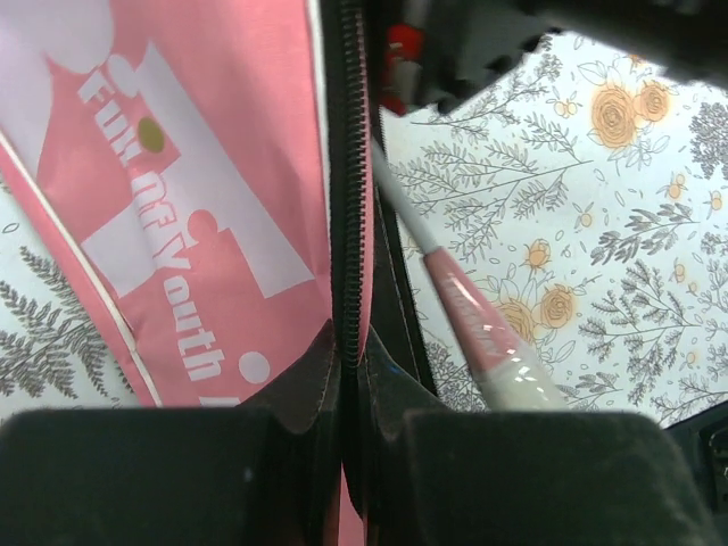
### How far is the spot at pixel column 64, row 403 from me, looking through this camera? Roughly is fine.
Estimated at 0.21 meters.

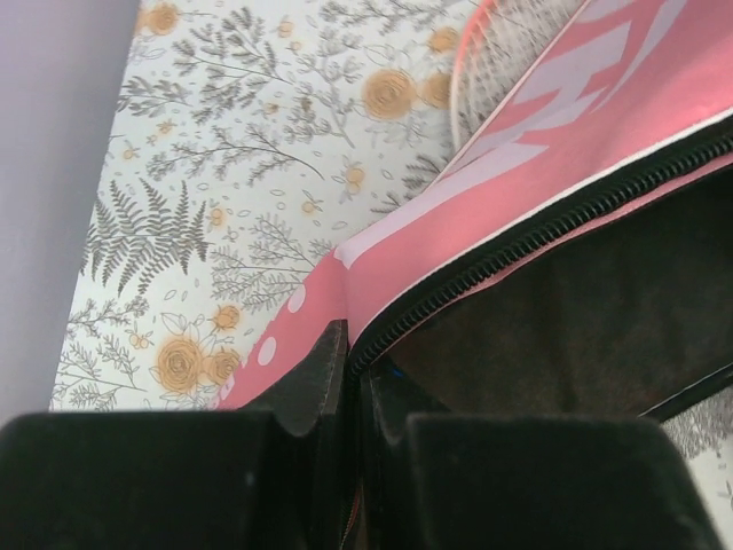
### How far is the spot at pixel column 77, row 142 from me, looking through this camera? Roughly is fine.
Estimated at 0.40 meters.

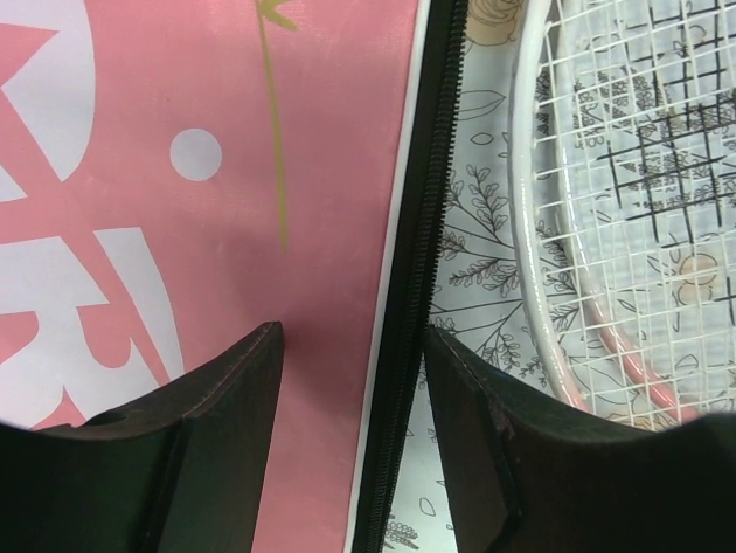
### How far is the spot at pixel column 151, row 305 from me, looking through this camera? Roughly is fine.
Estimated at 0.16 meters.

